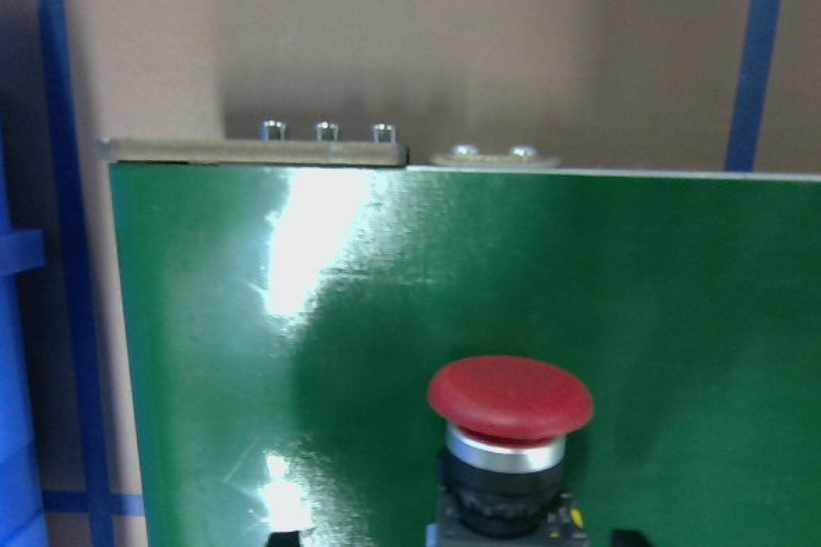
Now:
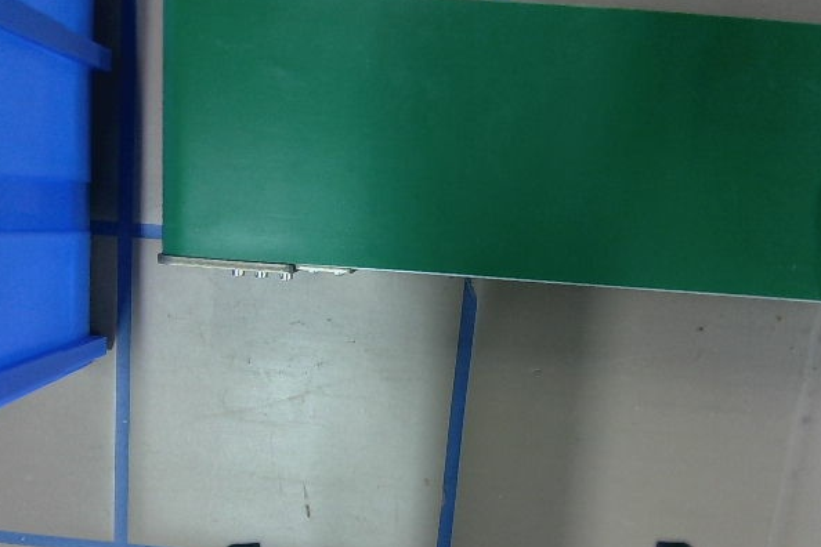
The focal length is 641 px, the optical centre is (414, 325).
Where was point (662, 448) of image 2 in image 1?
out of view
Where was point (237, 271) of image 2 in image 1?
out of view
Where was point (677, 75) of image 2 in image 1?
out of view
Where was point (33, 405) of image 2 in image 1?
out of view
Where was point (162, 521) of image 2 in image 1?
out of view
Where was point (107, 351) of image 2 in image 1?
out of view
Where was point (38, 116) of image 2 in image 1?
out of view
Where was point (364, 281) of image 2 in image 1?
out of view
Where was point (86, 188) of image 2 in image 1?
[27, 455]
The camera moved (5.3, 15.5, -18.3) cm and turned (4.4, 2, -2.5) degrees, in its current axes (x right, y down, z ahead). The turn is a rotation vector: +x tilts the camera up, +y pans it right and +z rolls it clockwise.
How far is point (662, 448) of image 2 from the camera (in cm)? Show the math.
Same point in image 1: out of view, so can't triangulate
Estimated depth ≈ 45.9 cm
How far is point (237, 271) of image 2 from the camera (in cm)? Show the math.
Same point in image 1: out of view, so can't triangulate
Estimated depth ≈ 37.6 cm
